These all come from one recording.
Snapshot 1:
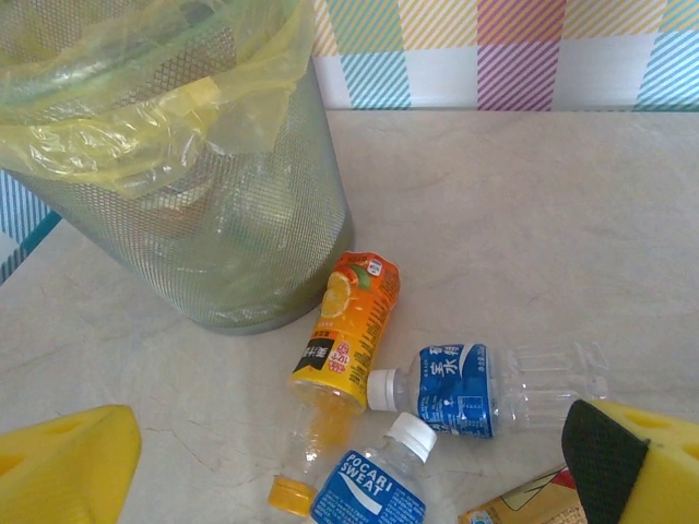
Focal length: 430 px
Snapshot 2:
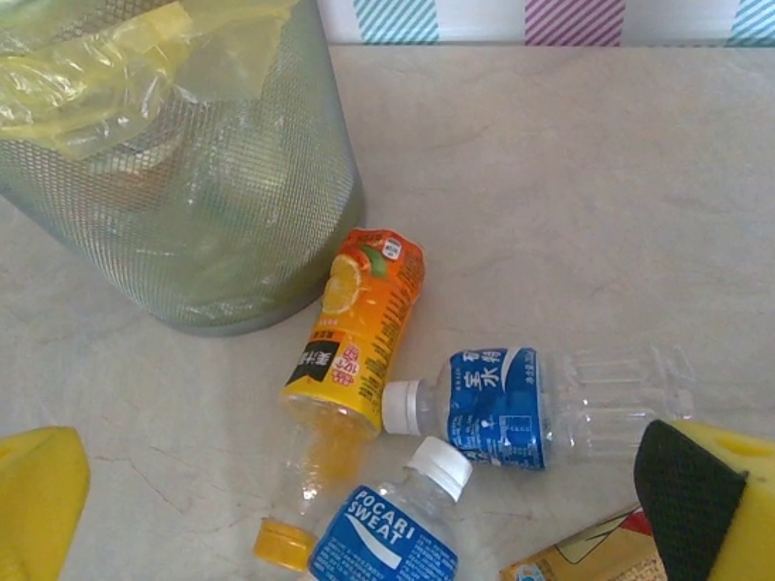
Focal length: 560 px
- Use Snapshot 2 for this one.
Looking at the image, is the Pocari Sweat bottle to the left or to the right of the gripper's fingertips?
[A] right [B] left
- A
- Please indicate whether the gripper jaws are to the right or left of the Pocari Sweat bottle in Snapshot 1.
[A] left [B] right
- A
